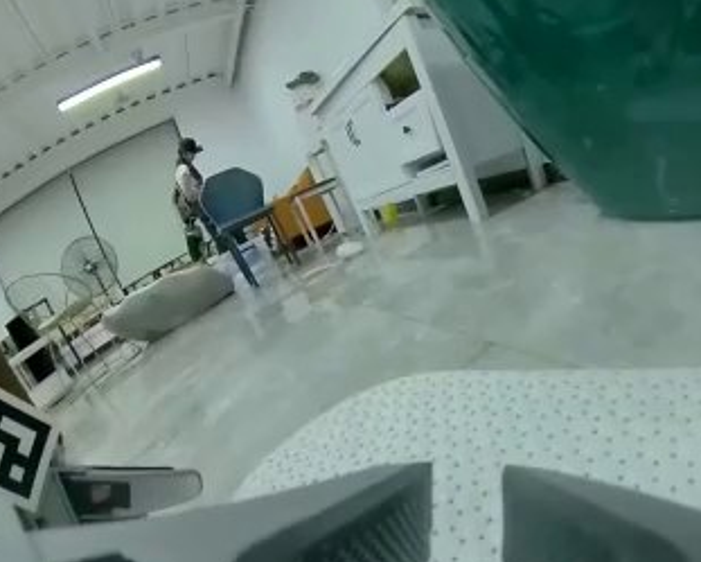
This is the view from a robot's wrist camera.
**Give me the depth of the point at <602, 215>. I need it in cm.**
About 62.6 centimetres.

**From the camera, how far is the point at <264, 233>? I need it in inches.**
About 146.5 inches.

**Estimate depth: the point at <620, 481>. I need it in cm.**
About 15.0 centimetres.

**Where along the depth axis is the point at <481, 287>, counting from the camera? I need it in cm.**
About 57.2 centimetres.

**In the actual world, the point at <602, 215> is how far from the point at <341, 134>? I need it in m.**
About 1.389 metres.

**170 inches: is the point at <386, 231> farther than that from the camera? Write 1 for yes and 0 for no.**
0

